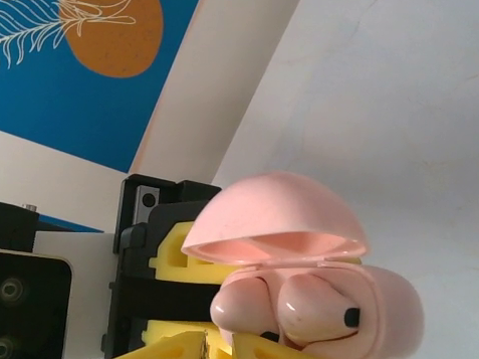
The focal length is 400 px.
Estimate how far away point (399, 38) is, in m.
0.390
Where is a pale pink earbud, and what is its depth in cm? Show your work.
Position in the image: (312, 313)
Edge pixels: (276, 315), (351, 299)
Apparent size = √((351 − 276)² + (315 − 299)²) = 77 px
True size ≈ 1.5 cm
Distance = focal length × true size / apparent size = 400 × 1.5 / 77 = 7.8 cm
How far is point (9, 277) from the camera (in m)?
0.118
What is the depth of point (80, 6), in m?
0.585
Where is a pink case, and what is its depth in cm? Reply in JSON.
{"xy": [279, 225], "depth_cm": 7.3}
